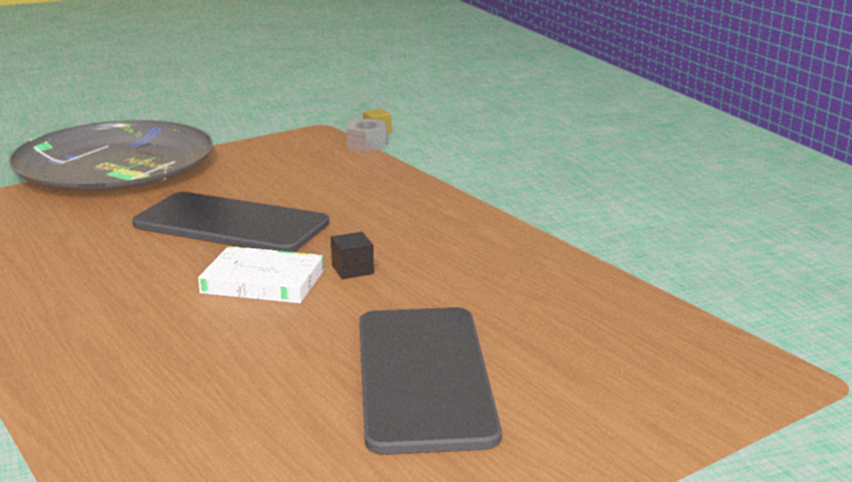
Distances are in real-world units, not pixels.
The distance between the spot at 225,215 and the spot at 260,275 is 13 cm.
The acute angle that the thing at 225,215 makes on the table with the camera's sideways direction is 22°.
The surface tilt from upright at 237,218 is 90°.
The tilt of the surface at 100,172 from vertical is 90°.
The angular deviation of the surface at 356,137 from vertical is 0°.
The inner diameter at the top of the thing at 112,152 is 18 cm.
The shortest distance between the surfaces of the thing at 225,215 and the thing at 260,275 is 2 cm.
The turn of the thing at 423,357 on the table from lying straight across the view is 85°.
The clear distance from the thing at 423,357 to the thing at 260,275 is 5 cm.
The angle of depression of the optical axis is 24°.
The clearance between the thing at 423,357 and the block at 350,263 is 7 cm.
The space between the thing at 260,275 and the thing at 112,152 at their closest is 17 cm.
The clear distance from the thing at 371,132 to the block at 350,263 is 25 cm.
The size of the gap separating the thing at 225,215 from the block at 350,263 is 4 cm.
